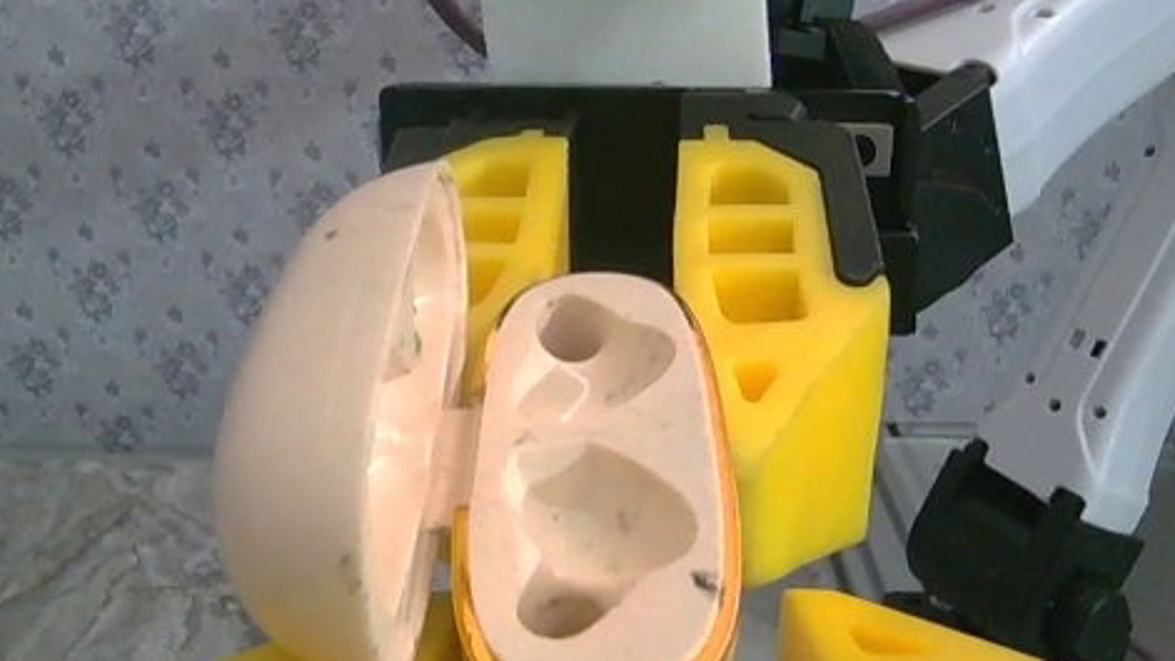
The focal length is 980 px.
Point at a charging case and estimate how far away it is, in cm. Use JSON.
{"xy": [577, 490], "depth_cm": 8.1}
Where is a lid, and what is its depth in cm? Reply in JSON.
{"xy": [328, 465], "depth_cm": 6.7}
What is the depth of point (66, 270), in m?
0.721
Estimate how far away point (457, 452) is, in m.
0.084
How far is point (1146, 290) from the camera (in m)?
0.380
